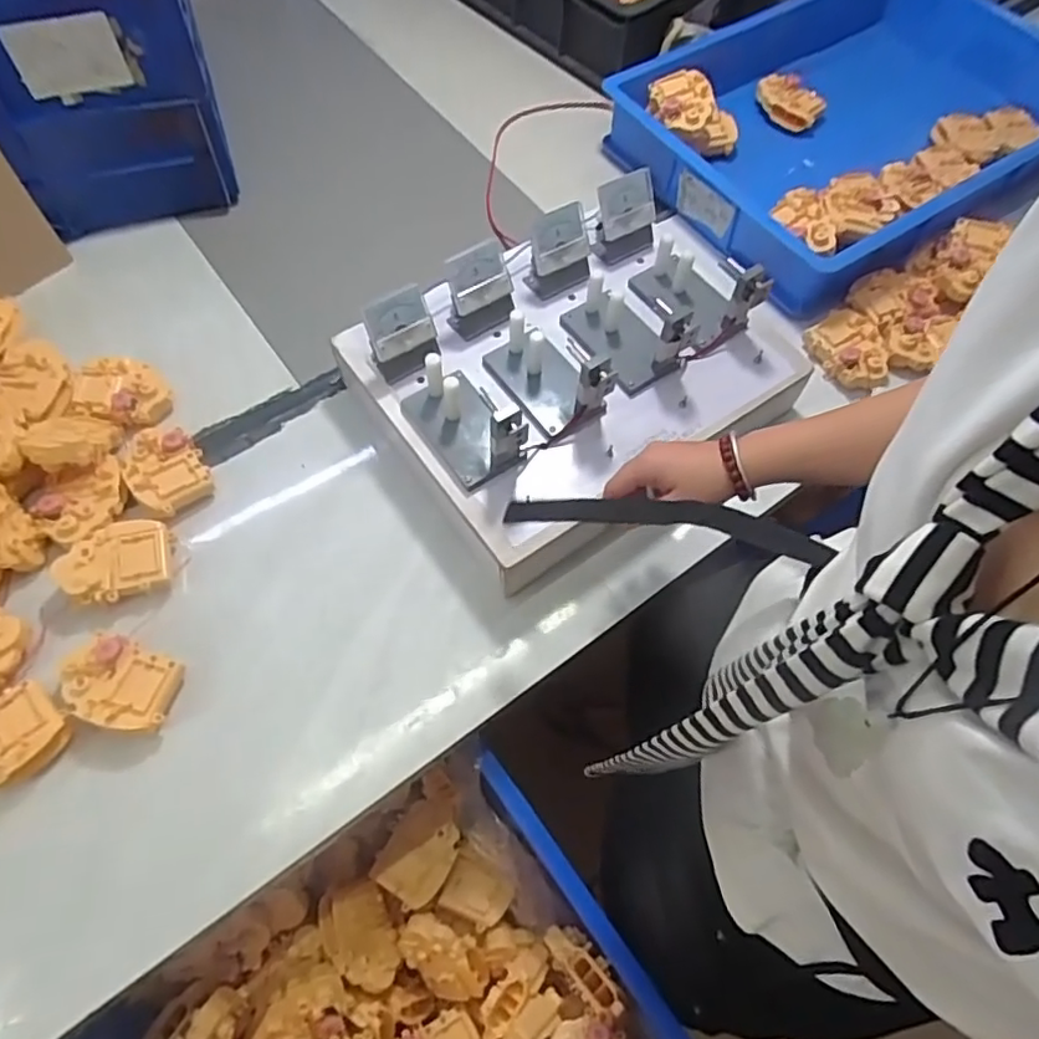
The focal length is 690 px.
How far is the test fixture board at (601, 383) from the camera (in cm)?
68.8
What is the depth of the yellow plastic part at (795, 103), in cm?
100.5
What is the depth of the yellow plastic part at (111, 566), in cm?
64.7
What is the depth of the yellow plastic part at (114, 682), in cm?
60.3
